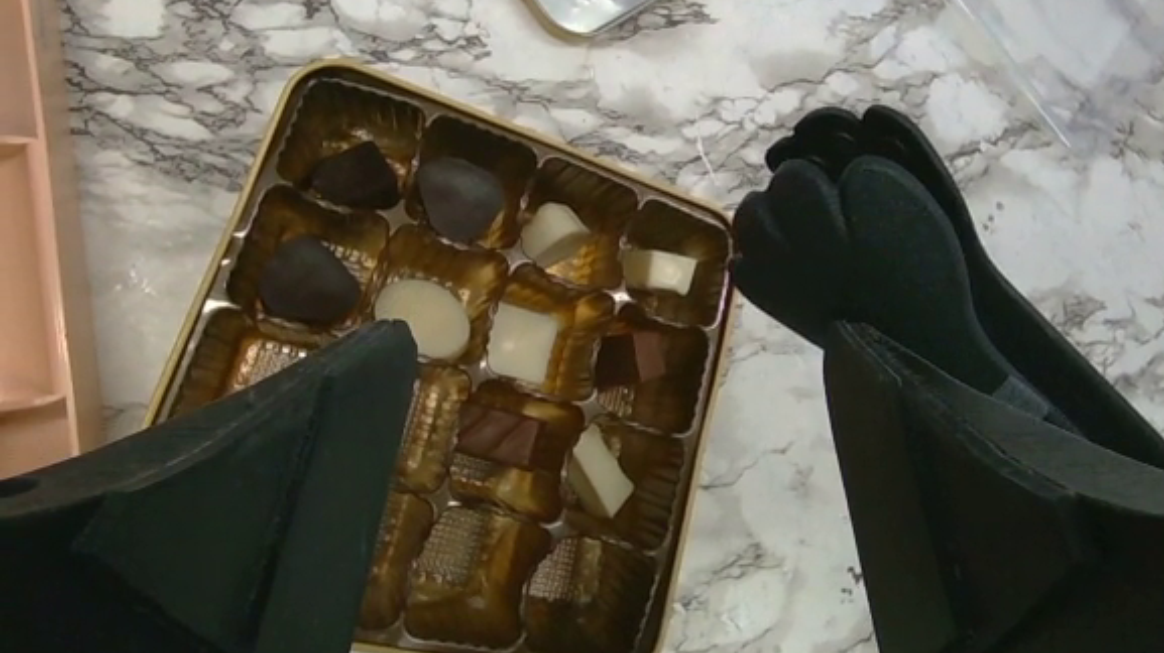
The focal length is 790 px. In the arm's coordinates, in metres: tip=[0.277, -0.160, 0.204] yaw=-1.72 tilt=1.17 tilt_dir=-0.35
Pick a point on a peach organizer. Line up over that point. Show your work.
Peach organizer: at (47, 331)
Spot straight below the gripper: (451, 393)
Offset right in the picture ≈ -0.124 m
Offset up in the picture ≈ 0.014 m
Picture right, in the arm's axes = (cos(yaw), sin(yaw)) = (cos(-1.72), sin(-1.72)) = (-0.149, -0.989)
Picture up, in the arm's axes = (-sin(yaw), cos(yaw)) = (0.989, -0.149)
Move = offset right × picture right + offset up × picture up = -0.124 × (-0.149, -0.989) + 0.014 × (0.989, -0.149) = (0.032, 0.121) m
New position = tip + move = (0.277, -0.160) + (0.032, 0.121) = (0.309, -0.039) m
Distance to move = √(0.032² + 0.121²) = 0.125 m
Already lined up (within 0.02 m)? 0.125 ≥ 0.02, so no
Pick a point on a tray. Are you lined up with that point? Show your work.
Tray: at (499, 575)
Spot straight below the gripper: (451, 393)
Offset right in the picture ≈ 0.025 m
Offset up in the picture ≈ -0.067 m
Picture right, in the arm's axes = (cos(yaw), sin(yaw)) = (cos(-1.72), sin(-1.72)) = (-0.149, -0.989)
Picture up, in the arm's axes = (-sin(yaw), cos(yaw)) = (0.989, -0.149)
Move = offset right × picture right + offset up × picture up = 0.025 × (-0.149, -0.989) + (-0.067) × (0.989, -0.149) = (-0.070, -0.015) m
New position = tip + move = (0.277, -0.160) + (-0.070, -0.015) = (0.207, -0.175) m
Distance to move = √((-0.070)² + (-0.015)²) = 0.072 m
Lined up (within 0.02 m)? 0.072 ≥ 0.02, so no
